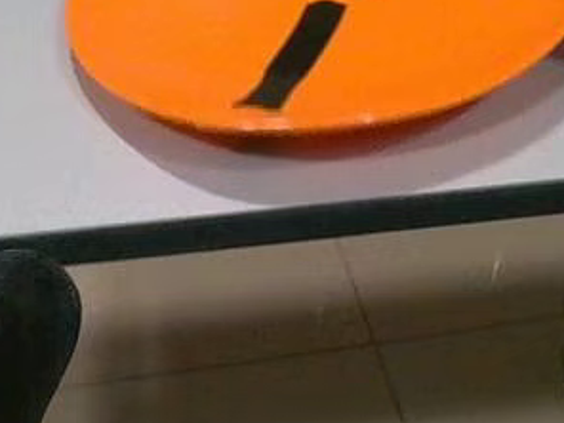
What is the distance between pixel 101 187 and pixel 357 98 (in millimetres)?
101

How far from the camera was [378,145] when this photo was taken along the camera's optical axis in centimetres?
30.0

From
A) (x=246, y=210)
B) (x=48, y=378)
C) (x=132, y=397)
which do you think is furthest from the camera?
(x=132, y=397)

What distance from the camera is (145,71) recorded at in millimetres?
318

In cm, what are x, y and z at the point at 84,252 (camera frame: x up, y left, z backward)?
(-1.5, 7.0, -27.2)

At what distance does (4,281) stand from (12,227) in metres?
0.20

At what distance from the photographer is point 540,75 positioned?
1.108 ft

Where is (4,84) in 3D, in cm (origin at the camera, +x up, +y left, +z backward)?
(5.5, 12.0, -33.2)

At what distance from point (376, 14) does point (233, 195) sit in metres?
0.13

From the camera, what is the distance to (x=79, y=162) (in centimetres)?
29.3

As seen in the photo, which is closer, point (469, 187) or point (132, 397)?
point (469, 187)

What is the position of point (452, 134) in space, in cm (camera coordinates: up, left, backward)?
(3.0, -6.6, -30.6)

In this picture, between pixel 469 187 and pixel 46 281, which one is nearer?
pixel 46 281

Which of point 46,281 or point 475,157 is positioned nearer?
point 46,281

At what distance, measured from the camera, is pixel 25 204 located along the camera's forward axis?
27.8 cm

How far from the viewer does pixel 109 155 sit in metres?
0.30

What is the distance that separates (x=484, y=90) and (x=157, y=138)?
0.410 ft

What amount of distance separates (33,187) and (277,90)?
0.332ft

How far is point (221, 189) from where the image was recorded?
0.28 meters

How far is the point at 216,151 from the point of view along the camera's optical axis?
297 millimetres

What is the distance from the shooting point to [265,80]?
1.036 feet

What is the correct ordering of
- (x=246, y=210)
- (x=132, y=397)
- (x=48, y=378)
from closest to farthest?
(x=48, y=378) → (x=246, y=210) → (x=132, y=397)

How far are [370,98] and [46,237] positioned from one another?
0.13 meters
